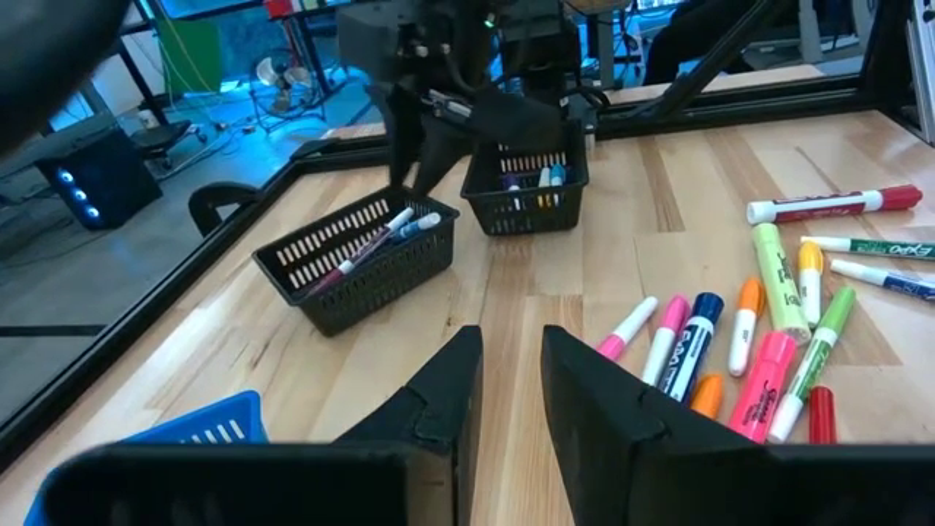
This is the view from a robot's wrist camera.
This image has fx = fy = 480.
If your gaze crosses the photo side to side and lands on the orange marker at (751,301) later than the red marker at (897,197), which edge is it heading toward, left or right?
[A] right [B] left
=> [B] left
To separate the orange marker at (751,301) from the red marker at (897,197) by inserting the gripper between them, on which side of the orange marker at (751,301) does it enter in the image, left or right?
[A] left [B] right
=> [B] right
